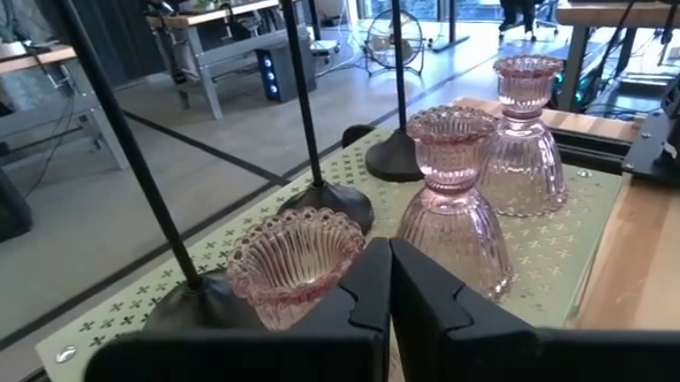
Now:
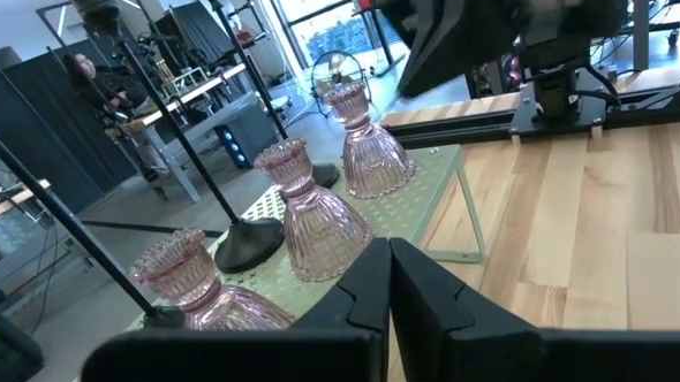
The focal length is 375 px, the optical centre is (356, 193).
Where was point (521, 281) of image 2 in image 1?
hidden
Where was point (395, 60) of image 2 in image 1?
[458, 40]
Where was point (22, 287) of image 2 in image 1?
[27, 147]
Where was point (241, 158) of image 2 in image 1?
[274, 89]
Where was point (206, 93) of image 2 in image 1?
[257, 12]
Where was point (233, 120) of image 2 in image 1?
[277, 48]
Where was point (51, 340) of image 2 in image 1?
[42, 207]
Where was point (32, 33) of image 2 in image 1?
out of view
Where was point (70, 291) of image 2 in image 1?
[72, 167]
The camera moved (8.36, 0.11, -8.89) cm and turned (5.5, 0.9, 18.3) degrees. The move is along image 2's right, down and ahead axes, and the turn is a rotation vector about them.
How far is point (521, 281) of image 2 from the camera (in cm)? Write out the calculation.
Match in image 1: hidden, so can't triangulate
Depth by eye ≈ 38.4 cm
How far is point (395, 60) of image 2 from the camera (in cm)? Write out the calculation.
Match in image 1: (458, 40)
Lens distortion: small
Corrected for the turn = (458, 40) rotated by (-5.5, -0.9, -18.3) degrees = (403, 58)
Disparity in x = 403 − 395 = 8 px, too small to triangulate
Depth by eye ≈ 489.1 cm
